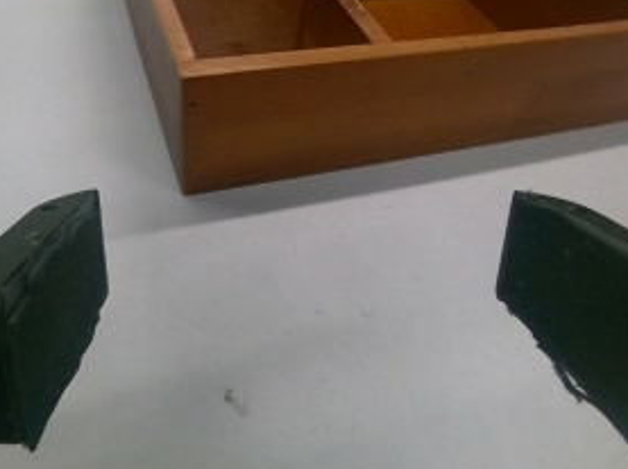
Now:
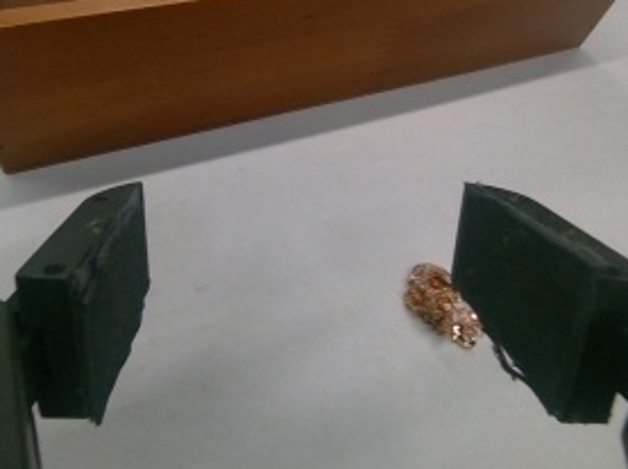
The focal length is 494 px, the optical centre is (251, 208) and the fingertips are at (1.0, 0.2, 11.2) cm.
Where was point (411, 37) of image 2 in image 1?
[551, 93]
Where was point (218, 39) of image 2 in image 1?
[390, 89]
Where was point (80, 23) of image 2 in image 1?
[286, 72]
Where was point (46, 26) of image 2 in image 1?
[260, 73]
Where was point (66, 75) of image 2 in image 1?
[261, 114]
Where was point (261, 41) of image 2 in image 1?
[424, 93]
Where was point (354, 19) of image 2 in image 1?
[507, 76]
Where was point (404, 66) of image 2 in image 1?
[538, 119]
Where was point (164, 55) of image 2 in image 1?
[342, 101]
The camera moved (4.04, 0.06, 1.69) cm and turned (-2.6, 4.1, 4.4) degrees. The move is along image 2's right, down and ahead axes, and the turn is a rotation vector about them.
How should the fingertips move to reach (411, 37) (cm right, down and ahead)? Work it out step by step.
In image 1: (551, 93)
Lens distortion: small
Corrected for the turn = (551, 93) rotated by (2.6, -4.1, -4.4) degrees = (498, 53)
Shift in x = 498 - 411 = 87 px
Pixels from centre = 498 - 251 = 247 px
Depth = (focal length * move right - pixels from centre * move ahead) / shift = (494 * 4.04 - 247 * 1.69) / 87 = (1995.76 - 417.43) / 87 = 1578.33 / 87 = 18.1 cm
Right of the camera = (x - centre x) * depth / focal length = (411 - 251) * 18.1 / 494 = 5.9 cm
Down from the camera = (y - centre y) * depth / focal length = (37 - 208) * 18.1 / 494 = -6.3 cm
Offset = (right, down, depth) - fingertips = (5.9, -6.3, 18.1) - (1.0, 0.2, 11.2) = (4.9, -6.5, 6.9) cm
Between the fingers? no
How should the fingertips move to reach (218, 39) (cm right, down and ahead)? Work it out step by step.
In image 1: (390, 89)
Lens distortion: small
Corrected for the turn = (390, 89) rotated by (2.6, -4.1, -4.4) degrees = (344, 58)
Shift in x = 344 - 218 = 126 px
Pixels from centre = 344 - 251 = 93 px
Depth = (focal length * move right - pixels from centre * move ahead) / shift = (494 * 4.04 - 93 * 1.69) / 126 = (1995.76 - 157.17) / 126 = 1838.59 / 126 = 14.6 cm
Right of the camera = (x - centre x) * depth / focal length = (218 - 251) * 14.6 / 494 = -1.0 cm
Down from the camera = (y - centre y) * depth / focal length = (39 - 208) * 14.6 / 494 = -5.0 cm
Offset = (right, down, depth) - fingertips = (-1.0, -5.0, 14.6) - (1.0, 0.2, 11.2) = (-2.0, -5.2, 3.4) cm
Between the fingers? no
